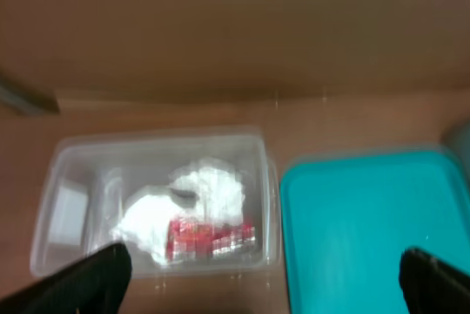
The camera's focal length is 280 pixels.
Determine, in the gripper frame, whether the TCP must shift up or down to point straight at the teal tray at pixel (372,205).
down
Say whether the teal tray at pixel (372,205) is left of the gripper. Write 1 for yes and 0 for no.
0
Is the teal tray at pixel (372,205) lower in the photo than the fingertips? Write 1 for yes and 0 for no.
0
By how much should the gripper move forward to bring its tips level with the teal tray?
approx. 31.9 centimeters
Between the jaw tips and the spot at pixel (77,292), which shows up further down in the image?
the spot at pixel (77,292)
